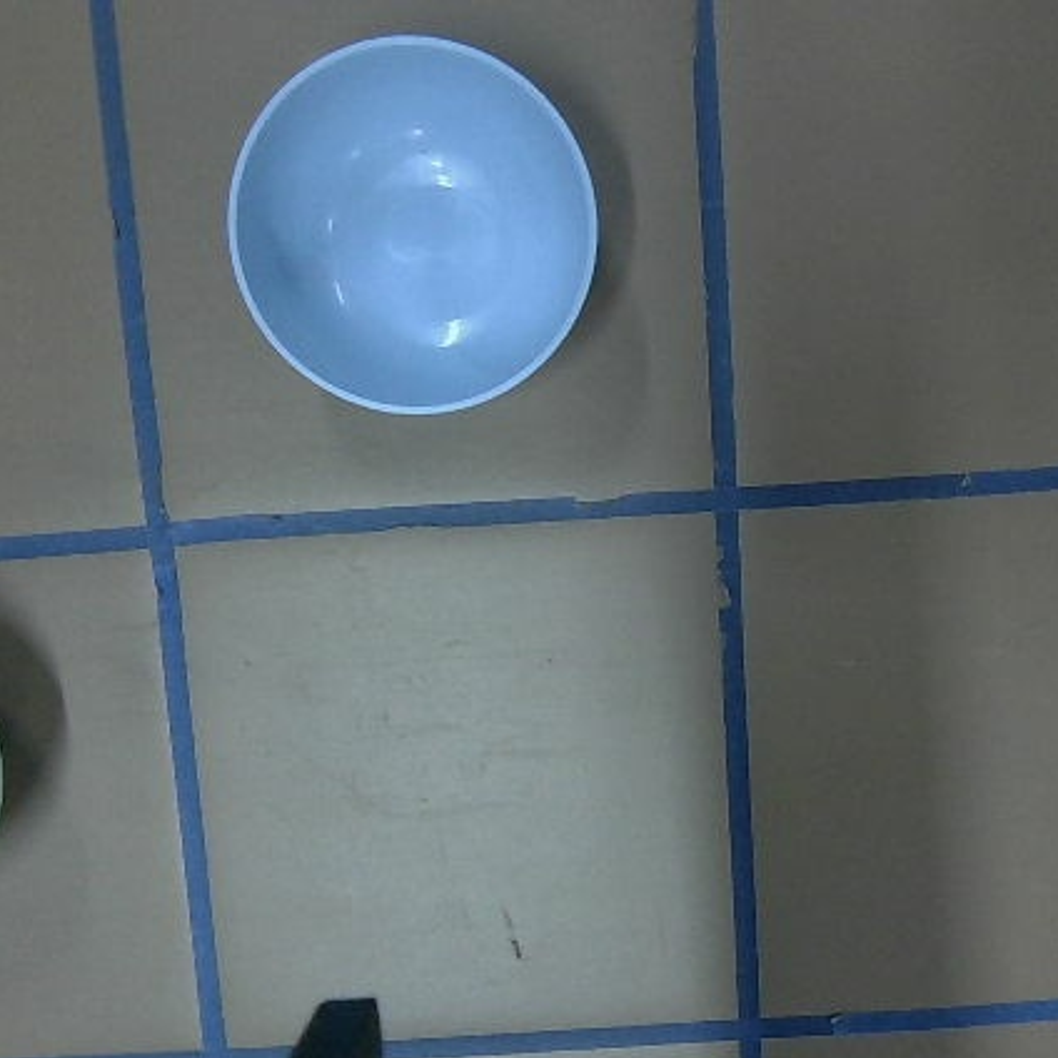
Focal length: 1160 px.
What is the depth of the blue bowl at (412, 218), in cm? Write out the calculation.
True size: about 13.5 cm
Edges: (228, 224), (595, 224)
Size in the image = 595 - 228 = 367 px
Depth = focal length * true size / size in the image = 1160 * 13.5 / 367 = 42.7 cm
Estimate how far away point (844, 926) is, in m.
0.52
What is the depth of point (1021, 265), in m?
0.48
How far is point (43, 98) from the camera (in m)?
0.47
